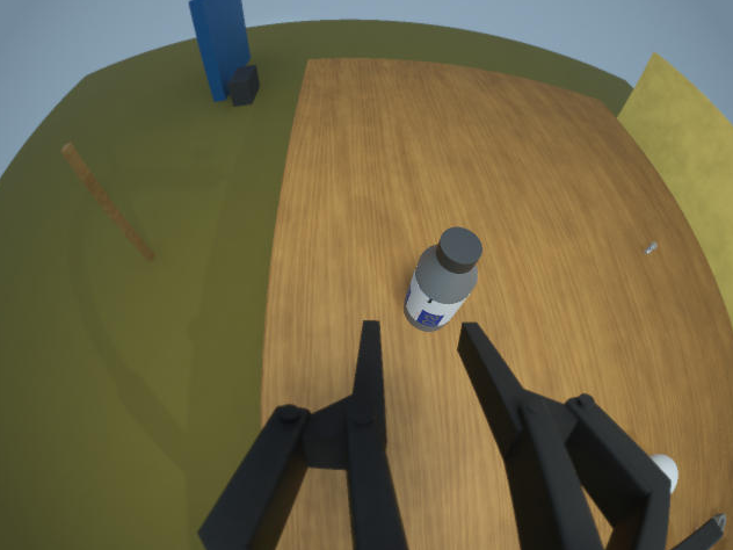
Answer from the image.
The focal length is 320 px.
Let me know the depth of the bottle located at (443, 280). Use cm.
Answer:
21.4
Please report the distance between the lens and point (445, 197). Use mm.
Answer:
370
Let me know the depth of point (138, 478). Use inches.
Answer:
32.9
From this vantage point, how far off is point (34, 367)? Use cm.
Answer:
96.3
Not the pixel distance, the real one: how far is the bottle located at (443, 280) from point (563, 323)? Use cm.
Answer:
18.6
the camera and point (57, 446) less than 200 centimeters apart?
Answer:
yes
